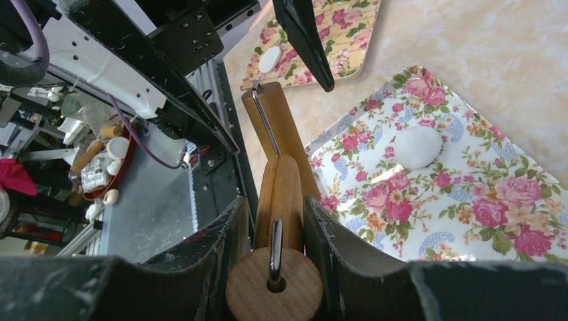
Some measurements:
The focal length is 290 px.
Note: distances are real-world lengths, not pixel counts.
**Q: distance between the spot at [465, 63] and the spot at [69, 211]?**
About 364.6 centimeters.

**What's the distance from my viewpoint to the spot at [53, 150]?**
About 266.2 centimeters.

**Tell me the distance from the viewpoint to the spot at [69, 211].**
About 298.0 centimeters.

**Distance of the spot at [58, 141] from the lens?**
About 295.5 centimeters.

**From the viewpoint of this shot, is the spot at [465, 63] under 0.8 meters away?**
Yes.

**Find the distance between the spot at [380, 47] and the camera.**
About 45.9 centimeters.

